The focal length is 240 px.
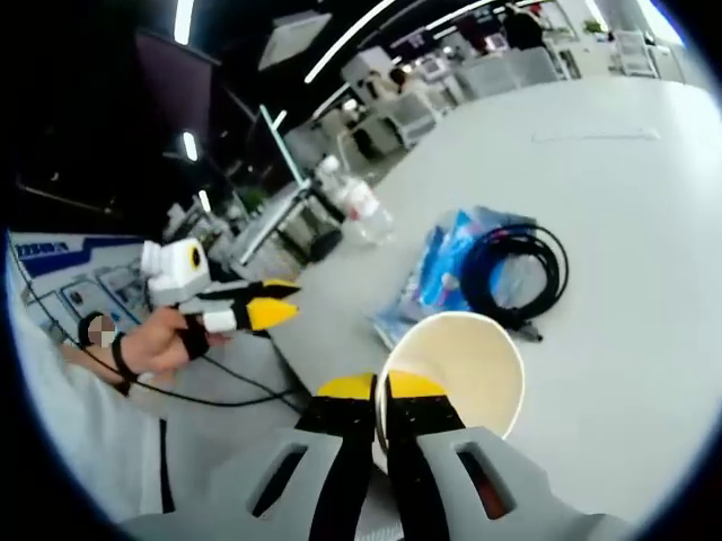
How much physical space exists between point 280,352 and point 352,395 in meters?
0.389

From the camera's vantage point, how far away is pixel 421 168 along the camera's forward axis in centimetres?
58.5

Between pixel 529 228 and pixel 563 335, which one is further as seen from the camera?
pixel 529 228

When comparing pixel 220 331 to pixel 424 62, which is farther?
pixel 424 62

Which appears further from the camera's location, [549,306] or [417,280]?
[417,280]

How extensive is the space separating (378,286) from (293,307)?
15.5cm

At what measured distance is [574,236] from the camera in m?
0.192

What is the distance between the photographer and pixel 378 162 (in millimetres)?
3884

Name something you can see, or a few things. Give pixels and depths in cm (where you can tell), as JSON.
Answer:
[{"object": "paper cup", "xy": [451, 378], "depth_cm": 11.3}, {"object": "bag", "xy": [446, 271], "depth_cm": 24.1}, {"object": "cable", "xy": [517, 271]}, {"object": "bottle", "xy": [355, 203], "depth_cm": 37.5}]

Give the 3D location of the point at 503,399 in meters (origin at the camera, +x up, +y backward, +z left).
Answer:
(-0.069, -0.094, -0.067)

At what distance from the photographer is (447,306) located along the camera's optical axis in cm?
22.1

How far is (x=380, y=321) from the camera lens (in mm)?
260

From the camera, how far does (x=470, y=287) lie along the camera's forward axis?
21.7cm

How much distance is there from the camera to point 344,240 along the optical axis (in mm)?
547

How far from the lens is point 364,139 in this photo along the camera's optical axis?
4084 millimetres

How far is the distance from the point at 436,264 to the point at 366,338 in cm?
12.8

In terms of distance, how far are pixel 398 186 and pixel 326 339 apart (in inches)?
16.46

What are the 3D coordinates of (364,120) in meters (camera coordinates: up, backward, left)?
(2.558, -3.697, 0.132)
